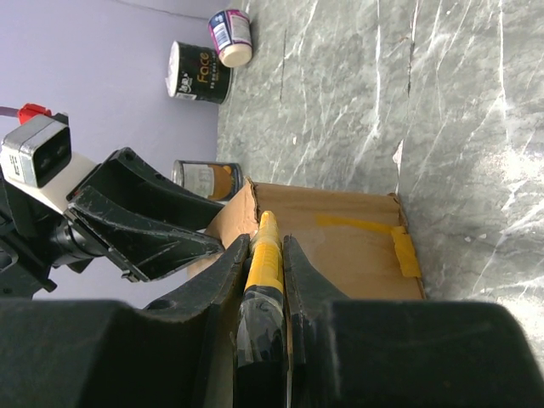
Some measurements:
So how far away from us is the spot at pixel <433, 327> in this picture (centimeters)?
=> 3.2 centimeters
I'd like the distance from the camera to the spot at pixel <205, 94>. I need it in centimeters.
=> 64.2 centimeters
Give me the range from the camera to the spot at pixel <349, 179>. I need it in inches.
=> 13.7 inches
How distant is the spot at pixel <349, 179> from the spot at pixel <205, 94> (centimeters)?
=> 40.9 centimeters
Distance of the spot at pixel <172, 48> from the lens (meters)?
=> 0.630 meters
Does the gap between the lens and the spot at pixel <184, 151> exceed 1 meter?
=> nope
